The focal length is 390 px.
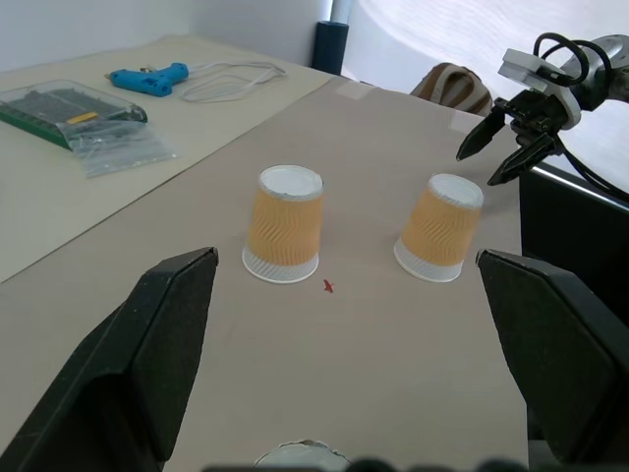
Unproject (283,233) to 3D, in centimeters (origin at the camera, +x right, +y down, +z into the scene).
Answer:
(-2.5, -0.1, 31.0)

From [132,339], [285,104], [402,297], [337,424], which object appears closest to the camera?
[132,339]

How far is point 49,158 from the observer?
1.428 ft

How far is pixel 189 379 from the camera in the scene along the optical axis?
83 millimetres

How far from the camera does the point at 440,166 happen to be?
0.562 metres

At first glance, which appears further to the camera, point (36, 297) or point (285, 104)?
point (285, 104)

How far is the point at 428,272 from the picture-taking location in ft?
1.189

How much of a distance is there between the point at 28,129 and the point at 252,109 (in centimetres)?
31.0

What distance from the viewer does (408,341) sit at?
0.304m

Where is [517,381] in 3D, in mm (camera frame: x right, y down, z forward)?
(45, 33, 85)

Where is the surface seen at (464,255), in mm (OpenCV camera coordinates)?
(141, 20, 366)

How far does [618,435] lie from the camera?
5.9cm

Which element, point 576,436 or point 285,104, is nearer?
point 576,436

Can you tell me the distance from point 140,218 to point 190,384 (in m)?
0.327

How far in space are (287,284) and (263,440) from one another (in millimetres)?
132

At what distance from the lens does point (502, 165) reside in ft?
1.460

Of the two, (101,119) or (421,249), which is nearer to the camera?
(421,249)

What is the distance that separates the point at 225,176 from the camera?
0.458 metres

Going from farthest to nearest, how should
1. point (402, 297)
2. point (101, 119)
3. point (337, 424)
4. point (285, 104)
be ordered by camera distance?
point (285, 104), point (101, 119), point (402, 297), point (337, 424)

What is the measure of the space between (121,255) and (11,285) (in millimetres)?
79

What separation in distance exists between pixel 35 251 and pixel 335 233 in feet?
0.876

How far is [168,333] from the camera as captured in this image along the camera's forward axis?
0.071 meters

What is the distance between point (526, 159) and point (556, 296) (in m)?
0.421
